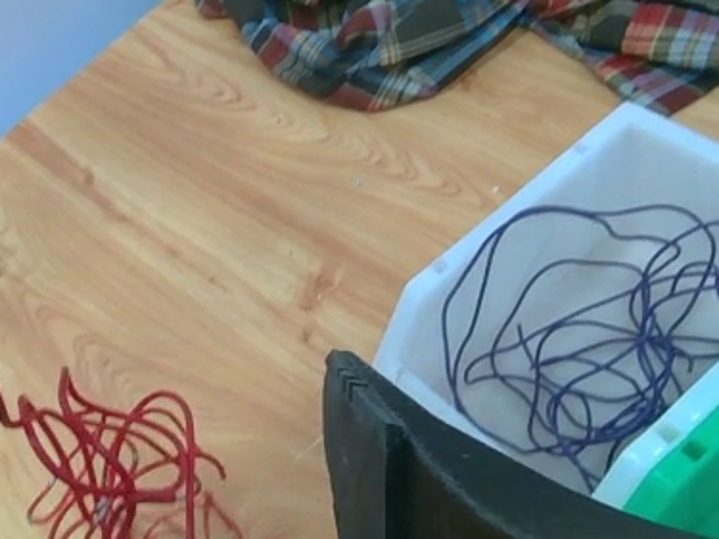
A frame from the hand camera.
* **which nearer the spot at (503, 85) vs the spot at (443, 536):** The spot at (443, 536).
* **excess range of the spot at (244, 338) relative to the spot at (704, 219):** 2.6 in.
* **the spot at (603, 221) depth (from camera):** 16.6 in.
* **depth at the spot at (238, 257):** 20.0 in.
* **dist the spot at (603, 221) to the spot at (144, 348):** 10.1 in.
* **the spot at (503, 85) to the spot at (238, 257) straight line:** 7.9 in.
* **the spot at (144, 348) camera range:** 18.9 in.
